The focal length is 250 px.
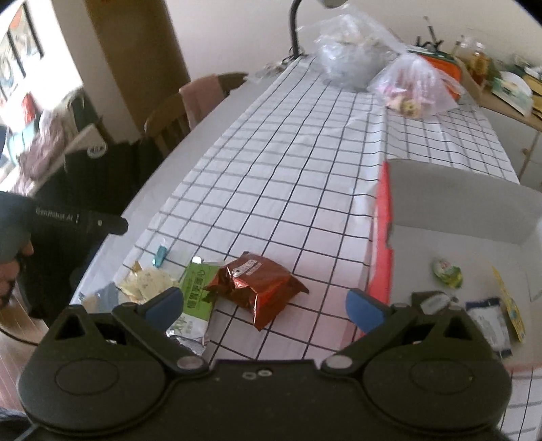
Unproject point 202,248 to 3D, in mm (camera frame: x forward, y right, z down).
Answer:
(353, -93, 25)

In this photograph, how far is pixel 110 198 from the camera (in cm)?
65.5

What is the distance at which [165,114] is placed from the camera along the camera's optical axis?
723mm

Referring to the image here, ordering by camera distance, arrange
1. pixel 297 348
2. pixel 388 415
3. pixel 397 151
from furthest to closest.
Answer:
pixel 397 151, pixel 297 348, pixel 388 415

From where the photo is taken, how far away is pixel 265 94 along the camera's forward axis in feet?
2.116

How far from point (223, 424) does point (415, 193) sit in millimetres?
309

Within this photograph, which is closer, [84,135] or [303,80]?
[303,80]

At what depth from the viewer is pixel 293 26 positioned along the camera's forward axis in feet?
2.202

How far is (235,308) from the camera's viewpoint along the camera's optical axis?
28.9 cm

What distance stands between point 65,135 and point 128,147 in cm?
121.4

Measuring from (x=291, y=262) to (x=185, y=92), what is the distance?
0.737m

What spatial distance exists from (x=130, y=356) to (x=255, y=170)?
41.1 cm

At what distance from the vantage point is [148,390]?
0.043 metres

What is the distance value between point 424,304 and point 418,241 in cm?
10.3

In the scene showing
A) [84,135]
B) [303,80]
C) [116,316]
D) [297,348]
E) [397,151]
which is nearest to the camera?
[116,316]

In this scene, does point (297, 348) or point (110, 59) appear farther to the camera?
point (110, 59)

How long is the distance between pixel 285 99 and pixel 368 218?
17.37 inches

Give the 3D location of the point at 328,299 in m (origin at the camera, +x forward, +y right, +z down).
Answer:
(0.277, 0.071, 0.079)

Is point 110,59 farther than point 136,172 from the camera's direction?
Yes

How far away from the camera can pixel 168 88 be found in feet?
7.014

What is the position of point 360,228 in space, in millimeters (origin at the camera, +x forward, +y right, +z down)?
(327, 127, -3)

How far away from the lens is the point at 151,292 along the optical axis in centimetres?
26.1

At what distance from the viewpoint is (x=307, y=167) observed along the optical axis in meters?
0.421
